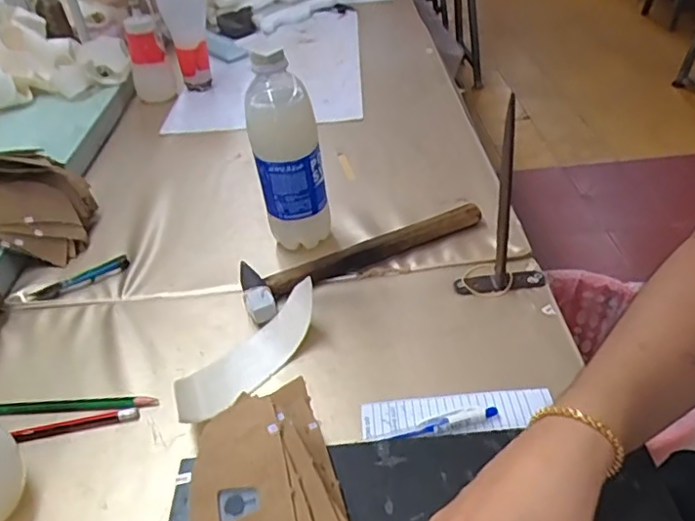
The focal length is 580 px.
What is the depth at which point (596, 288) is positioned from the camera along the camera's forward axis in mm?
1055

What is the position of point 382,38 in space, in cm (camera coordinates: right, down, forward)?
(6.9, -44.3, 116.6)

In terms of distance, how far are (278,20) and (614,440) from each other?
1.12 metres

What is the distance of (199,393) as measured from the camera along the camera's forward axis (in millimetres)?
447

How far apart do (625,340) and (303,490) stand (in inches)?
7.99

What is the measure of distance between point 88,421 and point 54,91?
0.68m

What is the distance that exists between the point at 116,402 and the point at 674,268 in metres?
0.41

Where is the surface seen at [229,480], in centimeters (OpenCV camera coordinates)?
(-6.7, 12.5, 33.2)

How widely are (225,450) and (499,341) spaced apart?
0.813 feet

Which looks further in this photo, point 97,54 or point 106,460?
point 97,54

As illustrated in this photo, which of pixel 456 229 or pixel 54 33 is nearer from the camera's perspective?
pixel 456 229

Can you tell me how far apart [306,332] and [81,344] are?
203 millimetres

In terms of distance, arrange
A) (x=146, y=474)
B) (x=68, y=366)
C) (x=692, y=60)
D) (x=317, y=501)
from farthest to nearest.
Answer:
(x=692, y=60), (x=68, y=366), (x=146, y=474), (x=317, y=501)

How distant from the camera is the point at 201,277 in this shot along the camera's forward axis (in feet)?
1.94

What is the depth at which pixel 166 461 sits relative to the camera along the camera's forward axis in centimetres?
41.8

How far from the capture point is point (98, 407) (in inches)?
18.08

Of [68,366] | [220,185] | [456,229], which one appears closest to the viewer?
[68,366]

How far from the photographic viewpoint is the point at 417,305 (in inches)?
20.70

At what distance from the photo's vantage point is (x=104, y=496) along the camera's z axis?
1.336ft

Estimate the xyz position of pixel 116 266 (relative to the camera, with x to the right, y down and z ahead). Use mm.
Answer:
(-241, 7, 609)

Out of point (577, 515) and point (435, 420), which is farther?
point (435, 420)

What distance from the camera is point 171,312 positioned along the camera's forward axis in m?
0.55

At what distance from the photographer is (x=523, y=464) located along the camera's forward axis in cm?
28.4
